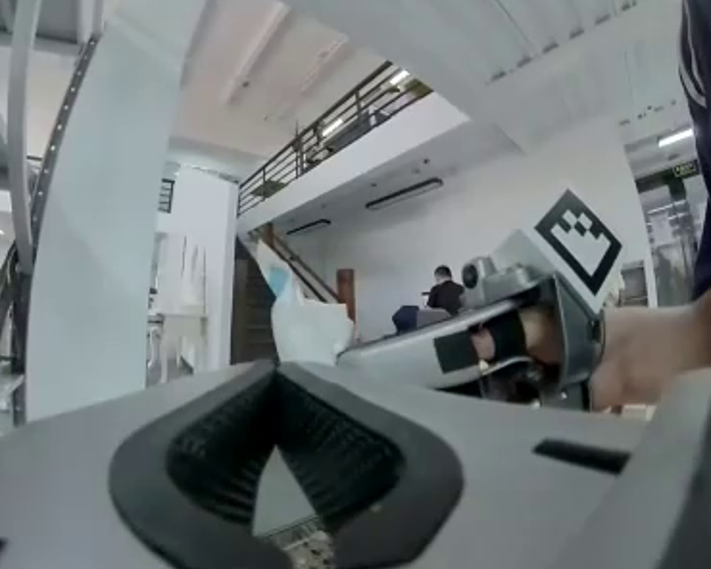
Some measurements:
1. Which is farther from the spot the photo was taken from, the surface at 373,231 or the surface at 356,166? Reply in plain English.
The surface at 373,231 is deeper.
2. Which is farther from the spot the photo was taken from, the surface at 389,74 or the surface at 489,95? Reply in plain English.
The surface at 389,74 is deeper.
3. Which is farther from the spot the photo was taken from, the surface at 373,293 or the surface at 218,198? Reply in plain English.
The surface at 373,293 is deeper.
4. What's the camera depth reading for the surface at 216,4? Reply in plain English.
Roughly 2.63 m from the viewpoint.
